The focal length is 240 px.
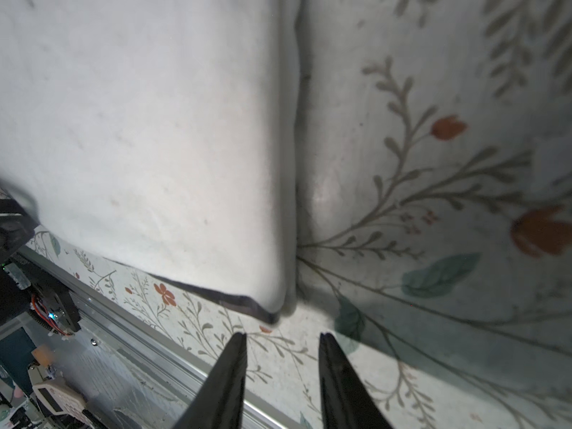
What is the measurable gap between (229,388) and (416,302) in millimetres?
63

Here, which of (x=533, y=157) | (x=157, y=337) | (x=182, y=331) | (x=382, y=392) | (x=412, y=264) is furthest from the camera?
(x=157, y=337)

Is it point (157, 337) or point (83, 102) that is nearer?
point (83, 102)

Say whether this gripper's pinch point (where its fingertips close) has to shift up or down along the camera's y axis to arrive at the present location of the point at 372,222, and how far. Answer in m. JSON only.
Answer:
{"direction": "up", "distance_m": 0.046}

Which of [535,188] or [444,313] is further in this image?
[444,313]

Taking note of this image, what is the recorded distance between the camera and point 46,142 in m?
0.108

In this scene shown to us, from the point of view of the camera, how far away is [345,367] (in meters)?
0.074

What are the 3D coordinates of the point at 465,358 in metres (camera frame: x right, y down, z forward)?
(0.059, 0.044, 0.081)

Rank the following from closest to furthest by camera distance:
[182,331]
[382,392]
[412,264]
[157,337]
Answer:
1. [412,264]
2. [382,392]
3. [182,331]
4. [157,337]

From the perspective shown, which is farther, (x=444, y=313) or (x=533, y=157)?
(x=444, y=313)

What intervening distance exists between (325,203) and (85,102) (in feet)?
0.298

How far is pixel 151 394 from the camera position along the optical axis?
271mm

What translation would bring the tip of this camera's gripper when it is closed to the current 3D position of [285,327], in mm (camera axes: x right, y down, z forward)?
(1, 3, 22)

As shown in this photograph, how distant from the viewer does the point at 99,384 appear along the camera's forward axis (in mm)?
399

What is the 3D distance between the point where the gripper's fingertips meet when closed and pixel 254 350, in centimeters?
5.2

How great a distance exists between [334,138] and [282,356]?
10.9 centimetres

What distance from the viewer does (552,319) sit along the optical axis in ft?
0.213

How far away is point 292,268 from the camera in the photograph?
96 mm

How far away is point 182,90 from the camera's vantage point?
65mm

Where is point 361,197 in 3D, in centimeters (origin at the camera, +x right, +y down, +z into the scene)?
(2.3, -0.5, 7.4)

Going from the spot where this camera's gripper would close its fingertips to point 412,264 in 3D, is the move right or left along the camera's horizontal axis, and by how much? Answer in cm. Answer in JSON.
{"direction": "right", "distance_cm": 4.2}

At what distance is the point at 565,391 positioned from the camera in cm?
7.1

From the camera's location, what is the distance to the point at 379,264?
0.265ft

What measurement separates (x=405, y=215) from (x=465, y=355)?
0.050 meters

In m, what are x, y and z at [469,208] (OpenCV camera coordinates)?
(0.048, -0.001, 0.063)

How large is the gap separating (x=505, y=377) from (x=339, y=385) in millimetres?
56
